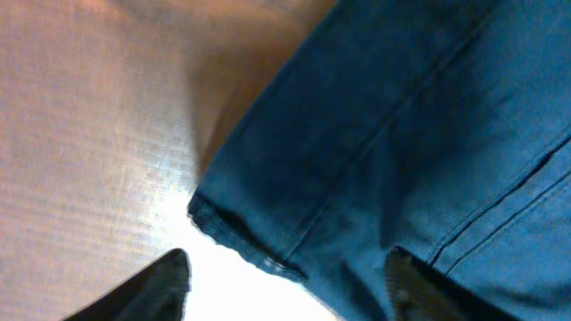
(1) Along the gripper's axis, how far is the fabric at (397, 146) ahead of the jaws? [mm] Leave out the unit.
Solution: 28
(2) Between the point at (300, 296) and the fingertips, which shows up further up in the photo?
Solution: the fingertips
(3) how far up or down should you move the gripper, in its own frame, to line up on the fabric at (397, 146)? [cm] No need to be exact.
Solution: up by 3
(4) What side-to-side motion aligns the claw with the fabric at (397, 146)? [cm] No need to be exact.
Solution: right by 4
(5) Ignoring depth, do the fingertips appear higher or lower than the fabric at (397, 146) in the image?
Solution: lower
